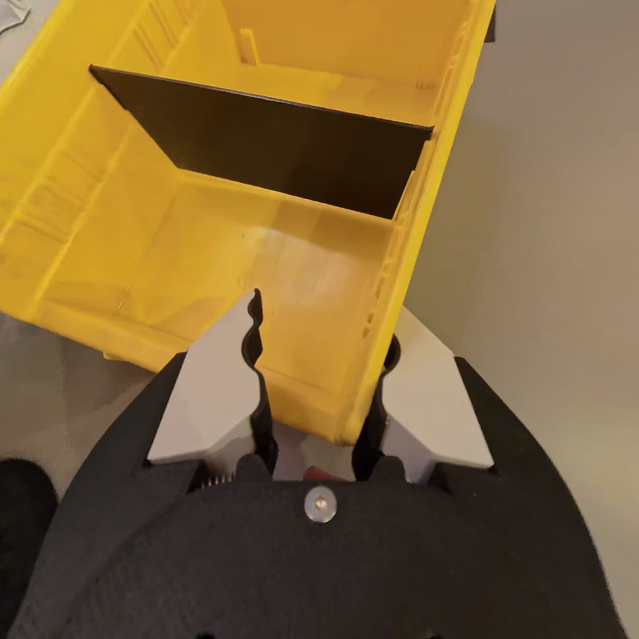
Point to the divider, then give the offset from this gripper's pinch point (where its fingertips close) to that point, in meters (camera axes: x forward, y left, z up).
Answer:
(276,145), offset (0.009, 0.026, 0.090)

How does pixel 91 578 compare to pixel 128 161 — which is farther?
pixel 128 161

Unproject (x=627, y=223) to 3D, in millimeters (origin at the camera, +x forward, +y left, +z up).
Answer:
(183, -210, 65)

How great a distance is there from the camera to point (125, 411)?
0.232 feet

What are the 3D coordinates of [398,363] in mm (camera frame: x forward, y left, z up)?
(88, -26, -14)

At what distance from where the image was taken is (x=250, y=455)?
0.060 m

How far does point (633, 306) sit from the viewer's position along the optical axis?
0.171 m

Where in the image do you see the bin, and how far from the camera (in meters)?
[69,207], 0.165 meters

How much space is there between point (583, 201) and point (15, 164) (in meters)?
0.350

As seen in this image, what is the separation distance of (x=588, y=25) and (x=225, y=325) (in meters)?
0.377

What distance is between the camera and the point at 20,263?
0.152 metres

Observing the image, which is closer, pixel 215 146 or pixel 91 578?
pixel 91 578

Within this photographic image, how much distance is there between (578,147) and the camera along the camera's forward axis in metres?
0.199

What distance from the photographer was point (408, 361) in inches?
3.48

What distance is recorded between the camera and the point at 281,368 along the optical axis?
0.186 metres

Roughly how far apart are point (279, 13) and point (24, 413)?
14.23 inches

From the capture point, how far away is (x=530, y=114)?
210 mm

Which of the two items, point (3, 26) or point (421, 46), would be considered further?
point (3, 26)

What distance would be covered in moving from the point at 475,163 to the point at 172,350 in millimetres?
248
